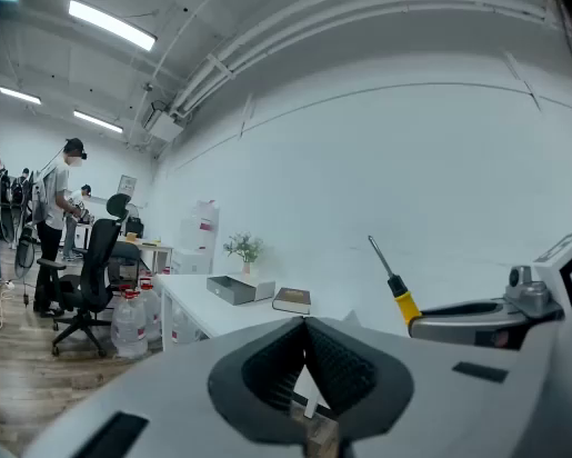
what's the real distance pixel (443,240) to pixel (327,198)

66.0 centimeters

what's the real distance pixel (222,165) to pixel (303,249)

138.5 centimeters

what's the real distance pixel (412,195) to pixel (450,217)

21.5 centimeters

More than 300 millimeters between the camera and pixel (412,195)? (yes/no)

Yes

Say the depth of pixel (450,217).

57.2 centimeters

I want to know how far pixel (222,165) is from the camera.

176.1 centimeters

